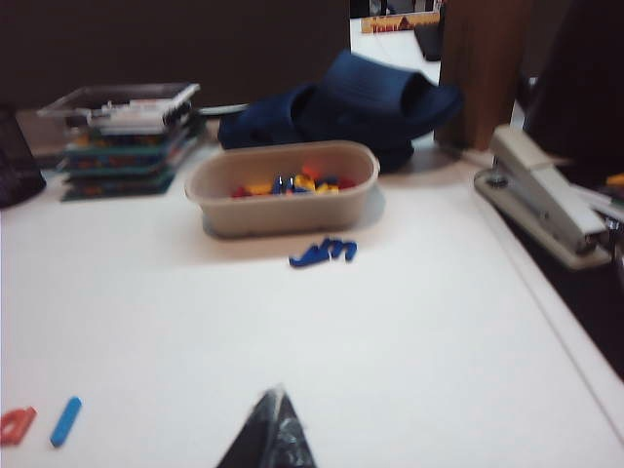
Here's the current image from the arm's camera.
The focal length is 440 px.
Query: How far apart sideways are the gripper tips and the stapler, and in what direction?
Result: Right: 19.2 centimeters
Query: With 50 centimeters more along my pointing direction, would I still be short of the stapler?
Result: No
